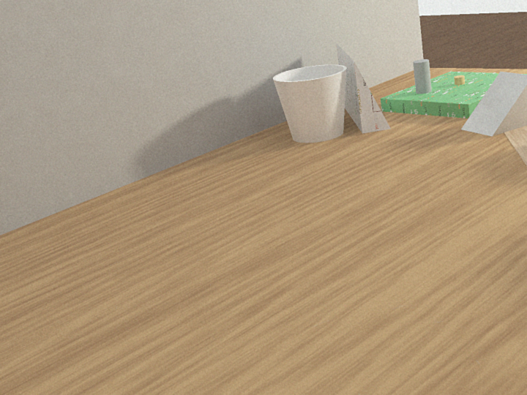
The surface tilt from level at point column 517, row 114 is 90°.
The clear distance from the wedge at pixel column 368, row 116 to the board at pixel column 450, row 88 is 0.7 cm.
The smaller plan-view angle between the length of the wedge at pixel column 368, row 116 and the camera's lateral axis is 87°.
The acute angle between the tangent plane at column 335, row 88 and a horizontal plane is 80°.
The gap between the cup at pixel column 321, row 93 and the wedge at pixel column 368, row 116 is 0.7 cm.
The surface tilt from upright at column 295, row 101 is 10°.
